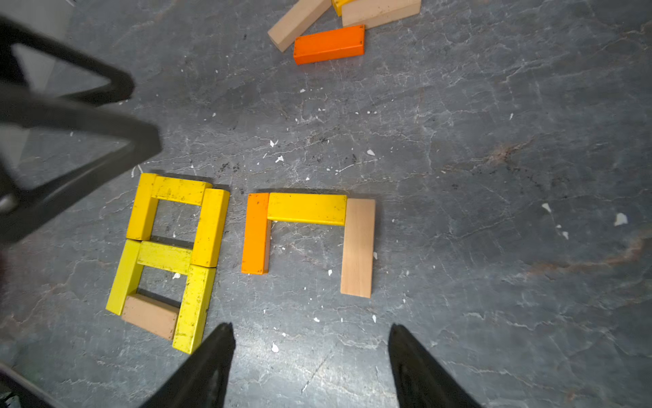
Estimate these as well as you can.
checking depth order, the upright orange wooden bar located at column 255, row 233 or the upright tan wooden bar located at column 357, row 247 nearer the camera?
The upright tan wooden bar.
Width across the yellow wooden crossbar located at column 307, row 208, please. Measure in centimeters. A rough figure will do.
Approx. 3 cm.
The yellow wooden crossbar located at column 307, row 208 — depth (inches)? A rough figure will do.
Approx. 10 in.
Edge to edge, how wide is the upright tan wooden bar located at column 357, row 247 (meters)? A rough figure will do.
Approx. 0.03 m.
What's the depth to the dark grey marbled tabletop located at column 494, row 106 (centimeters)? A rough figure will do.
Approx. 23 cm.
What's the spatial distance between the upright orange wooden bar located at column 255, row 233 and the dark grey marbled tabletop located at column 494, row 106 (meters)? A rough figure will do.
Approx. 0.28 m.
